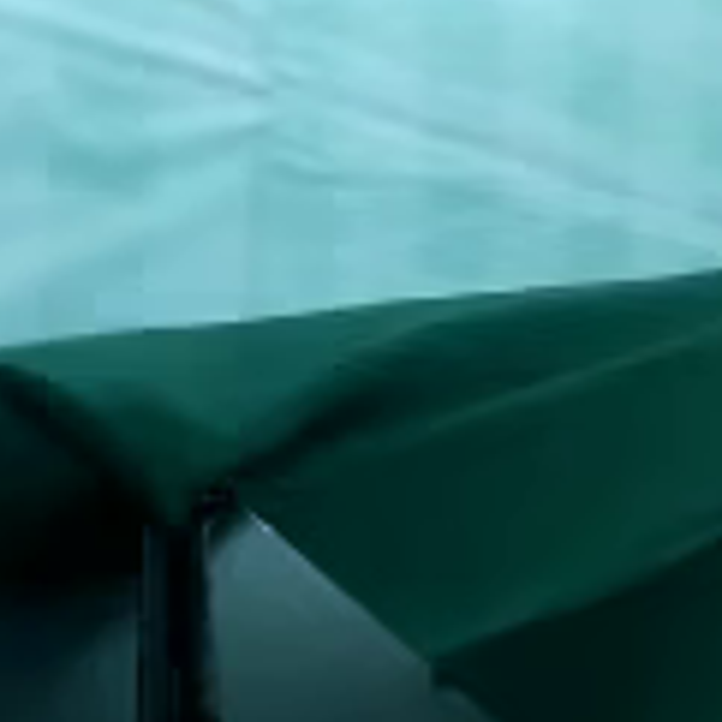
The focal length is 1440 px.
Tell me the distance between the camera and point (122, 92). -> ~47.2cm
Tell me the distance between the camera and point (8, 289). -> ~43.8cm
Tell me the distance between the camera and point (683, 128). -> ~64.2cm
Tell me the distance between the camera and point (295, 181). -> ~51.1cm
Tell me the distance between the camera and point (241, 38). -> ~50.4cm
Tell me the distance between the camera and point (653, 205). -> ~62.6cm
